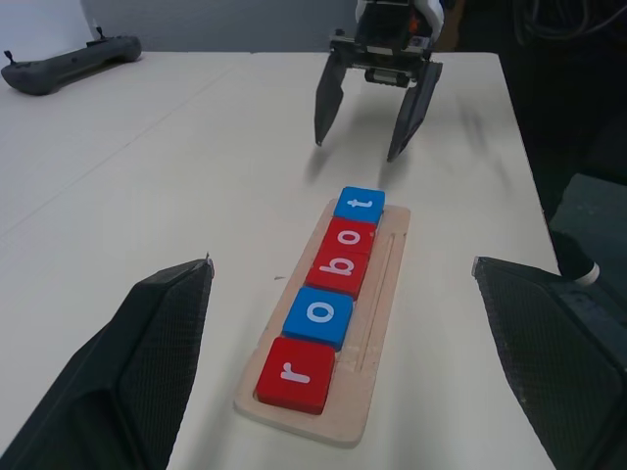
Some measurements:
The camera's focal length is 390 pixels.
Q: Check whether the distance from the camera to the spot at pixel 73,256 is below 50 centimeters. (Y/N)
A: Y
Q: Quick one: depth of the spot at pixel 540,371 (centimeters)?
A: Its depth is about 7.5 centimeters.
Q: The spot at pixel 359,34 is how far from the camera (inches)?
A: 11.7 inches.
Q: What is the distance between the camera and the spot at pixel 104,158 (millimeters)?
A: The camera is 373 millimeters from the spot at pixel 104,158.
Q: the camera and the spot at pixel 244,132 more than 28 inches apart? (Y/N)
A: N
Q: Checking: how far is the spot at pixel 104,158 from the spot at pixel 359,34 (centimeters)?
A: Around 26.3 centimeters, point to point.
